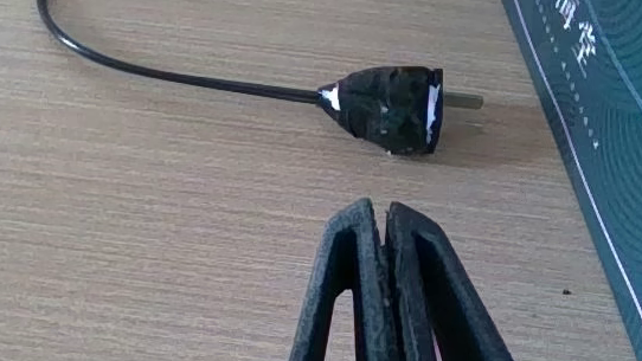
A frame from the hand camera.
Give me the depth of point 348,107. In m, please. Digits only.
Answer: 0.274
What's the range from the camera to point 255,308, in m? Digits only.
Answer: 0.248
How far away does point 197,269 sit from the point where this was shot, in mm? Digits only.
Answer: 255
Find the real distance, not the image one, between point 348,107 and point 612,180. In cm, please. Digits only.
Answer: 9.3
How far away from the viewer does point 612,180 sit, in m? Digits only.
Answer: 0.254
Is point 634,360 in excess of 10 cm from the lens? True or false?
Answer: true
